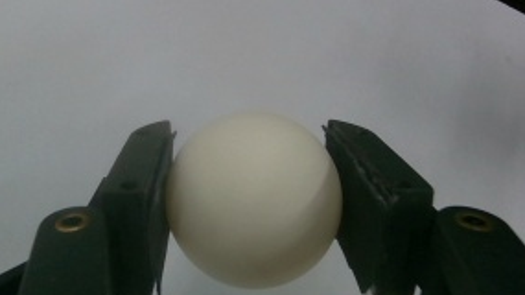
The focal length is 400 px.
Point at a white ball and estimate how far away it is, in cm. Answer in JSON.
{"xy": [255, 198], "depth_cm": 6.8}
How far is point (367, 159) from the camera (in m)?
0.07
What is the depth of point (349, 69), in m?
0.26
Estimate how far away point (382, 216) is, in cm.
6.2
